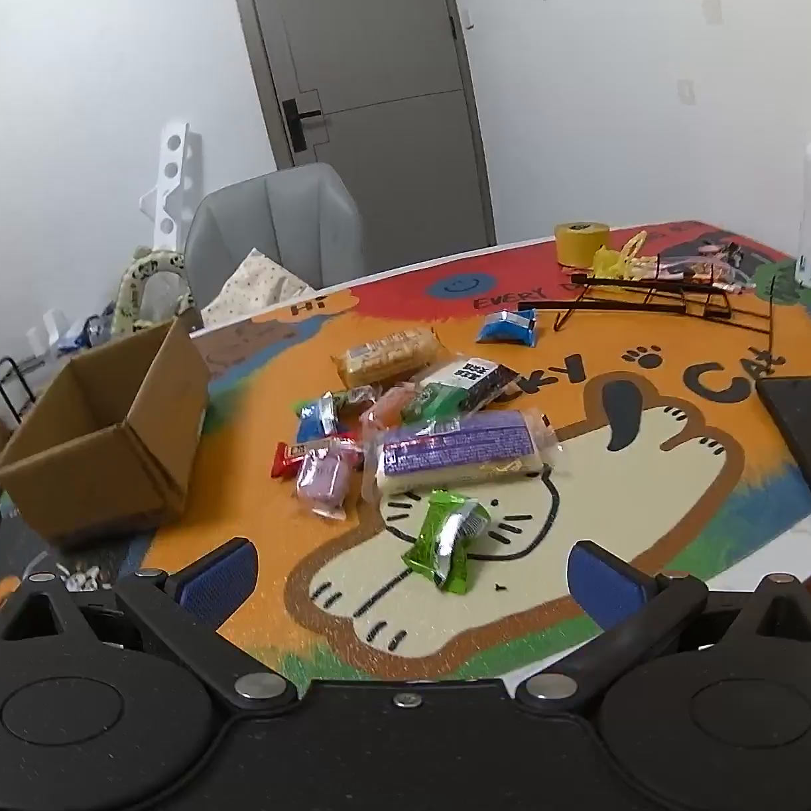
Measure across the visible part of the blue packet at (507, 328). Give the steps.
Physical size ≈ 5.6 cm
Edge pixels: (481, 328), (535, 328)
Size in pixels = 535 − 481 = 54 px
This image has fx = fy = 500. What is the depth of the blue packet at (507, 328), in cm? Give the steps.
Depth = focal length × physical size ÷ size in pixels = 500 × 5.6 ÷ 54 = 51.9 cm
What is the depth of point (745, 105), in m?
0.574
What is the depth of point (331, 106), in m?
1.718
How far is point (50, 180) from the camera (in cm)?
154.8
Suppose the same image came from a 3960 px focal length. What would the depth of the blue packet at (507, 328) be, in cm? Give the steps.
Depth = focal length × physical size ÷ size in pixels = 3960 × 5.6 ÷ 54 = 410.7 cm
